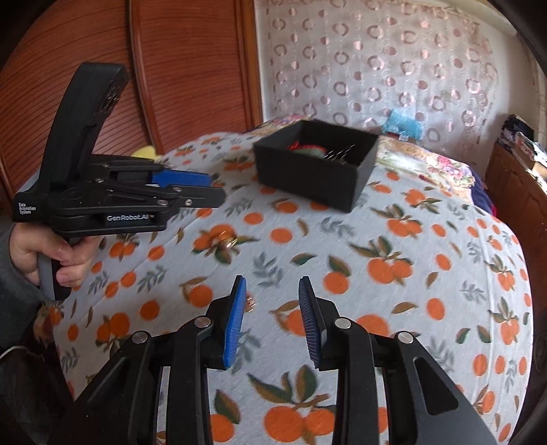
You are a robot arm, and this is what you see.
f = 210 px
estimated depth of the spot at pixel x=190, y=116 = 90.5 centimeters
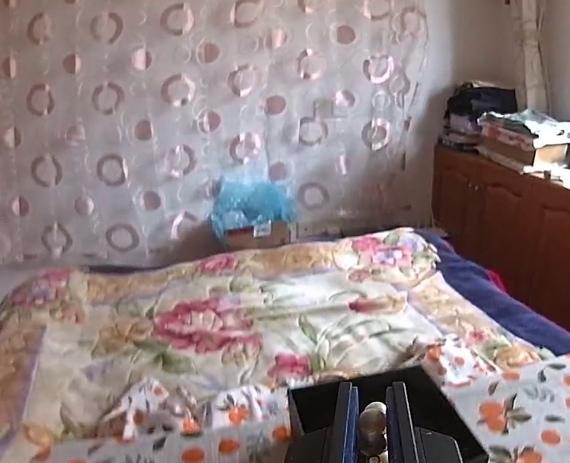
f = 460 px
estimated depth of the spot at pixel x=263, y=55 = 200.7 centimeters
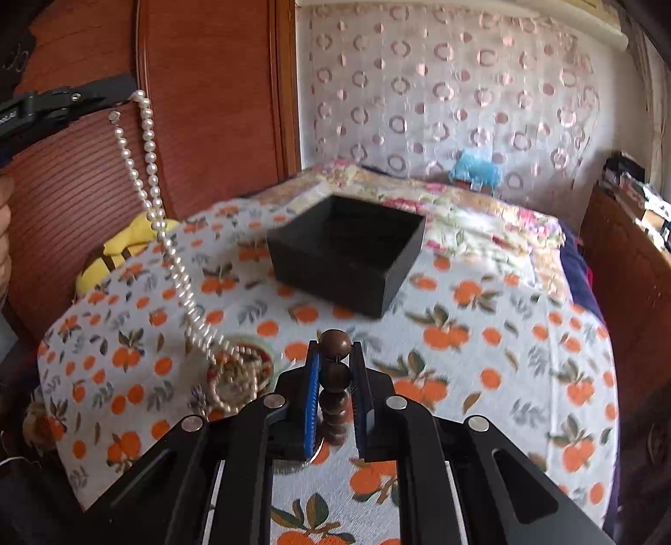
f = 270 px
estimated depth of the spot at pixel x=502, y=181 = 162.8 centimeters
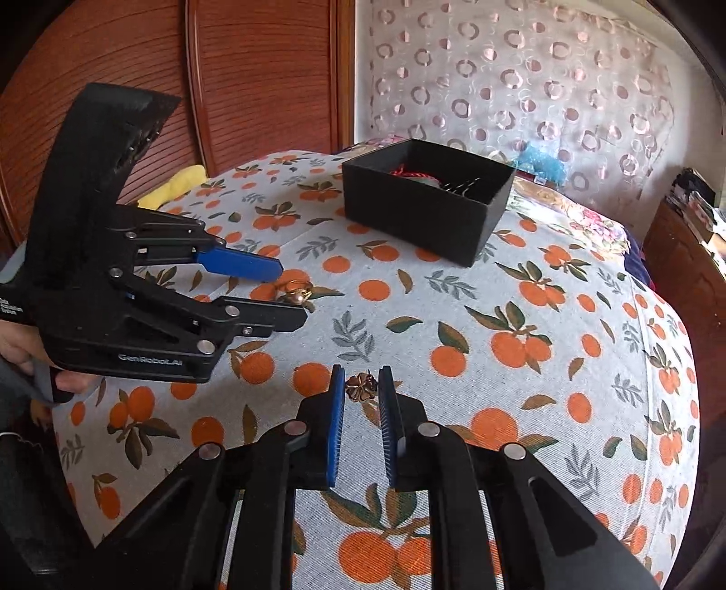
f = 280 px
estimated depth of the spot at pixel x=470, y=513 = 4.6 centimeters
